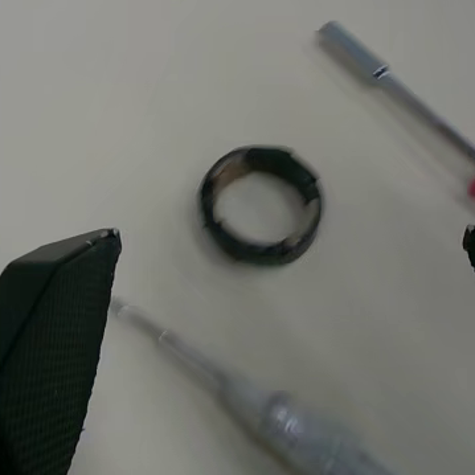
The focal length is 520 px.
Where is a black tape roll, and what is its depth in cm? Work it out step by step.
Location: (274, 160)
Opposite edges: (200, 205), (322, 205)
Size in the image = 322 - 200 = 122 px
True size: about 4.4 cm
Distance from the camera = focal length * true size / size in the image = 520 * 4.4 / 122 = 18.8 cm
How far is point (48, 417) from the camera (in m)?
0.07
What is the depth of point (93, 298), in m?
0.09
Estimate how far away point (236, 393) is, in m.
0.17
